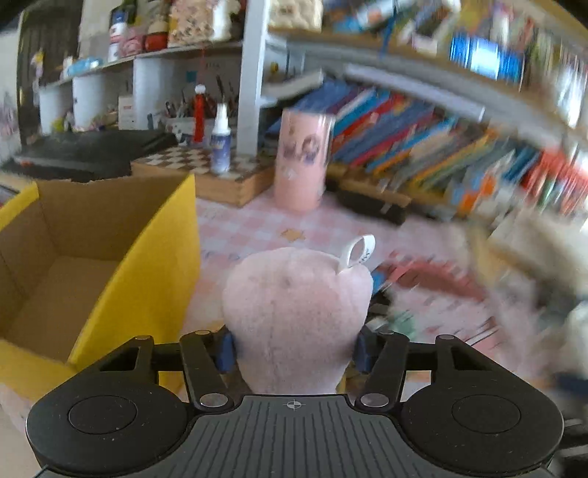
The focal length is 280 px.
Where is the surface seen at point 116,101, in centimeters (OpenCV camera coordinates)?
(-76.1, -64.6, 85.0)

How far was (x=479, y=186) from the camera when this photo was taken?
0.46m

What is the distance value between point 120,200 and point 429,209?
1.795 ft

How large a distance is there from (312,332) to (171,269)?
15.0cm

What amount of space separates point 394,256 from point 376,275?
96 millimetres

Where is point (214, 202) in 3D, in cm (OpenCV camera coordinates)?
(-14.1, -8.9, 45.4)

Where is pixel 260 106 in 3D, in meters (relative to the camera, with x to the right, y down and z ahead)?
(-0.073, -0.304, 0.505)

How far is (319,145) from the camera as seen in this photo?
0.39m

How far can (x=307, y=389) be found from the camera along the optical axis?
115 millimetres

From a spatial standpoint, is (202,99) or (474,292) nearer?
(474,292)

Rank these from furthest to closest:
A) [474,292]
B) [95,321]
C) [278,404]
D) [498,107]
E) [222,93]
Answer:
[222,93]
[498,107]
[474,292]
[95,321]
[278,404]

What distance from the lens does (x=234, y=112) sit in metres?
0.68

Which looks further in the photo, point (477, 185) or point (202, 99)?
point (202, 99)

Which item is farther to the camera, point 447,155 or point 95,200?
point 447,155

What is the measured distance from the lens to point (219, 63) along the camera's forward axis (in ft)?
2.32

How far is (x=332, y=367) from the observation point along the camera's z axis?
0.368ft

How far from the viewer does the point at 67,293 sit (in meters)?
0.24

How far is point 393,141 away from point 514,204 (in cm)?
30.7

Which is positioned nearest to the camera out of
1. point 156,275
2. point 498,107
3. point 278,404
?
point 278,404

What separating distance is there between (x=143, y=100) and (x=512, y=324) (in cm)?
100.3

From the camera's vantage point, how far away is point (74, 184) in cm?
23.1

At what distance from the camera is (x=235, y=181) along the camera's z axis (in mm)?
425

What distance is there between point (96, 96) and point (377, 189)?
1.11 meters
